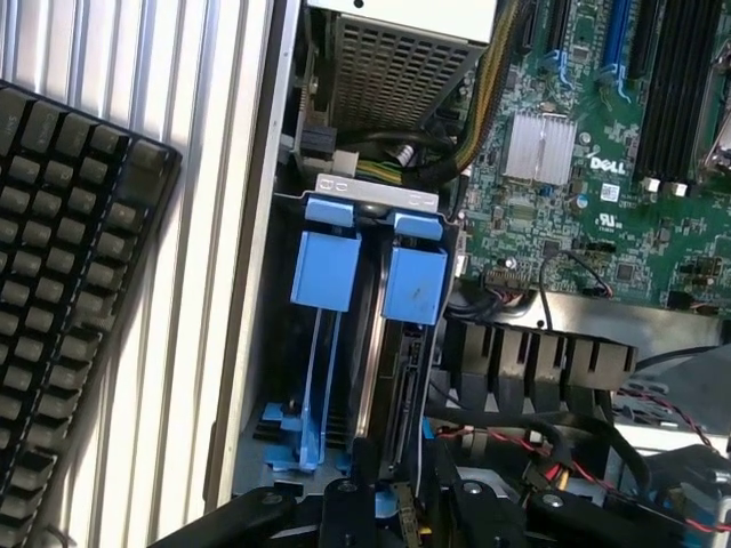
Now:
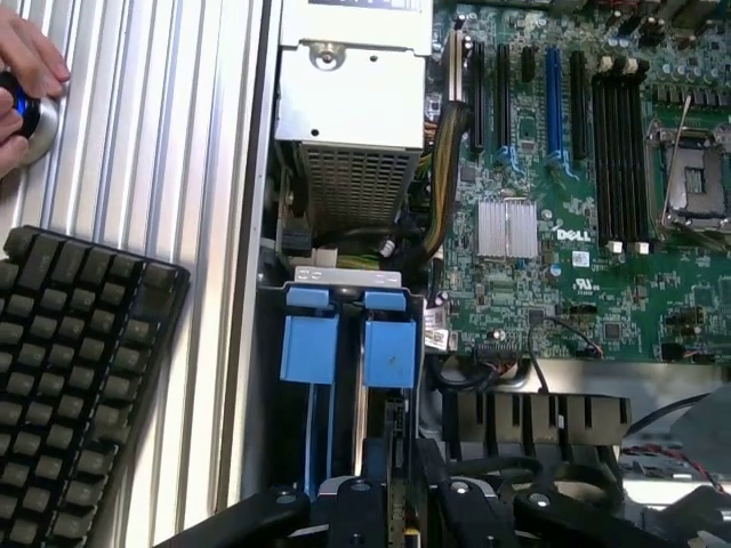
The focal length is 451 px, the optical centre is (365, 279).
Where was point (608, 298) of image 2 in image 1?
[628, 238]
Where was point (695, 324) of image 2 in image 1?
[709, 275]
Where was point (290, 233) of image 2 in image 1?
[311, 130]
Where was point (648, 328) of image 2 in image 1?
[660, 273]
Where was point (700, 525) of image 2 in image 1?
[687, 478]
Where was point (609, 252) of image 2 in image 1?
[641, 189]
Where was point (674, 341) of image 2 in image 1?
[683, 290]
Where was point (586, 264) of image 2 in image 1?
[614, 199]
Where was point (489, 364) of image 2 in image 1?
[495, 292]
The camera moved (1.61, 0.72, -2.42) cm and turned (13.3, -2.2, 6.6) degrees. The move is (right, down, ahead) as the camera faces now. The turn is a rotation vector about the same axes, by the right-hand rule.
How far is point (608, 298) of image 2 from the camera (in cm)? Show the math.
Match in image 1: (628, 238)
Lens distortion: small
Corrected for the turn = (628, 238) rotated by (-13.3, 2.2, -6.6) degrees = (651, 311)
Parallax in x = 651 - 608 = 43 px
Pixels from centre = 651 - 365 = 286 px
Depth = (focal length × move right - pixels from centre × move ahead) / parallax = (451 × 1.61 - 286 × (-2.42)) / 43 = (726.11 - (-692.12)) / 43 = 1418.23 / 43 = 33.0 cm
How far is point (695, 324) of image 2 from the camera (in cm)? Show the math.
Match in image 1: (709, 275)
Lens distortion: small
Corrected for the turn = (709, 275) rotated by (-13.3, 2.2, -6.6) degrees = (746, 340)
Parallax in x = 746 - 695 = 51 px
Pixels from centre = 746 - 365 = 381 px
Depth = (focal length × move right - pixels from centre × move ahead) / parallax = (451 × 1.61 - 381 × (-2.42)) / 51 = (726.11 - (-922.02)) / 51 = 1648.13 / 51 = 32.3 cm
